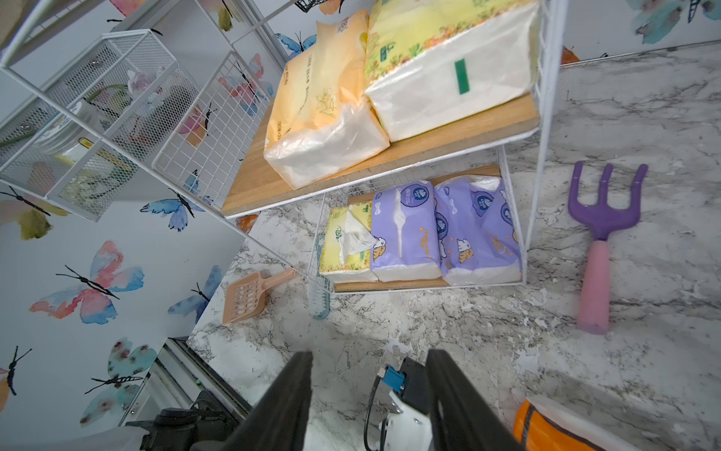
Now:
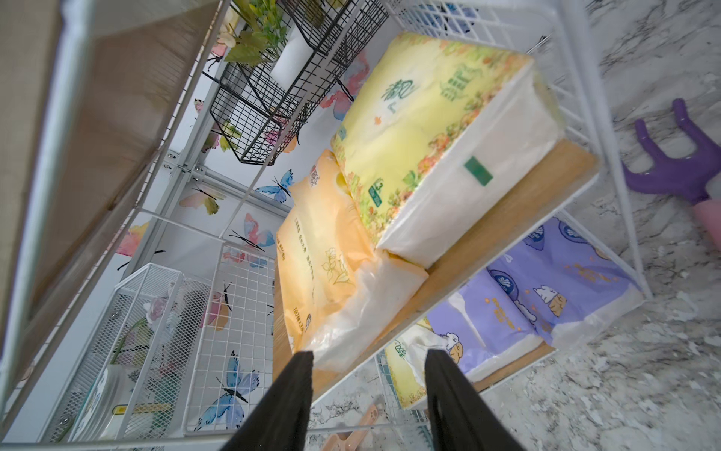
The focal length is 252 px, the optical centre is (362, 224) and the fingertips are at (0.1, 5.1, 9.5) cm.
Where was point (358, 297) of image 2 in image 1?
[333, 124]
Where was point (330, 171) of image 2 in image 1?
[358, 27]
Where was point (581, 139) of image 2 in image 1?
[537, 98]
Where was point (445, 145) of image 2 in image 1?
[450, 34]
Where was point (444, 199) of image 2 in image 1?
[429, 84]
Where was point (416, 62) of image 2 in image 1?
out of view
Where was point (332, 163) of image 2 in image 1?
[364, 21]
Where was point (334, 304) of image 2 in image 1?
[313, 125]
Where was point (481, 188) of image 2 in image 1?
[457, 95]
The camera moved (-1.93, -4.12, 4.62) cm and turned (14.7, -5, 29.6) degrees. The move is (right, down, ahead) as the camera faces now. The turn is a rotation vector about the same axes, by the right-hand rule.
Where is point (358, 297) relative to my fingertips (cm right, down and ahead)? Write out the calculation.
Same point in image 1: (333, 124)
Lens distortion: small, but non-square pixels can throw off triangulation
Depth by eye ≈ 13.7 cm
Right of the camera ≈ -0.2 cm
Down from the camera ≈ 3.7 cm
From the fingertips = (right, down, depth) - fingertips = (-0.2, 3.7, 13.7) - (0.1, 5.1, 9.5) = (-0.3, -1.4, 4.2) cm
If I closed now, would that point be between the fingertips? no
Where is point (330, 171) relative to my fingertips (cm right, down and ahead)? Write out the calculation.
Same point in image 1: (358, 27)
Lens distortion: small, but non-square pixels can throw off triangulation
Depth by eye ≈ 18.7 cm
Right of the camera ≈ -2.4 cm
Down from the camera ≈ -3.6 cm
From the fingertips = (right, down, depth) - fingertips = (-2.4, -3.6, 18.7) - (0.1, 5.1, 9.5) = (-2.5, -8.7, 9.2) cm
If I closed now, would that point be between the fingertips? no
